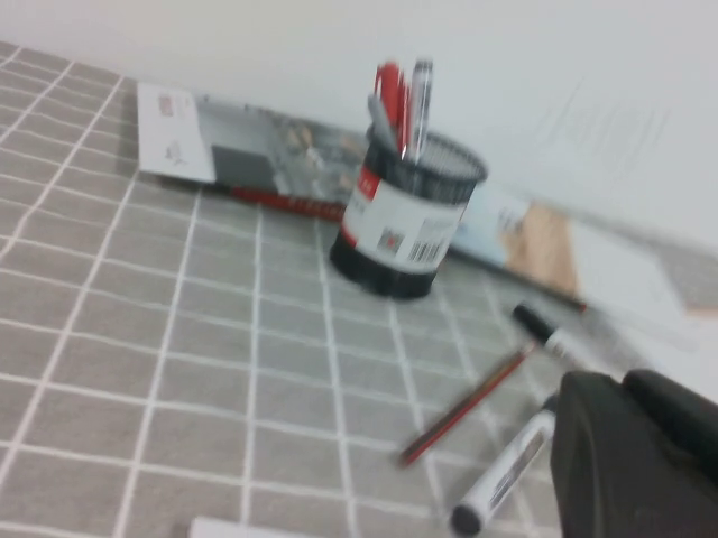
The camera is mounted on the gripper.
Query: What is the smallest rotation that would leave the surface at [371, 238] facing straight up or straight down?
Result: 88 deg
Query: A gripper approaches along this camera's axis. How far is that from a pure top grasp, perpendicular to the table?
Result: 63 deg
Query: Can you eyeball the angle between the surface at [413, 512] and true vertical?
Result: 90 deg
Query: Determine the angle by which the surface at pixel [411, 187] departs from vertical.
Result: 0 deg
